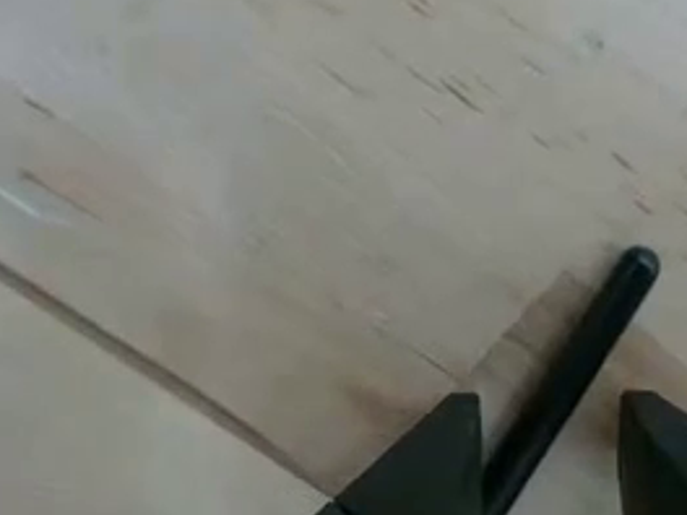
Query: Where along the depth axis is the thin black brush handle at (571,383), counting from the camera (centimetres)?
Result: 10.4 centimetres
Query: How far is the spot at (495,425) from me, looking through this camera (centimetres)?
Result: 10.9 centimetres
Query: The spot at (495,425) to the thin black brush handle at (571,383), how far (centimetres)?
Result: 1.2 centimetres
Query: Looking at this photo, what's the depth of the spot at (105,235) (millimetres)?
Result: 109 millimetres
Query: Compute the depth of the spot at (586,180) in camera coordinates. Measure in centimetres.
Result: 10.0 centimetres
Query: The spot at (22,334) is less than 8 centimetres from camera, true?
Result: no
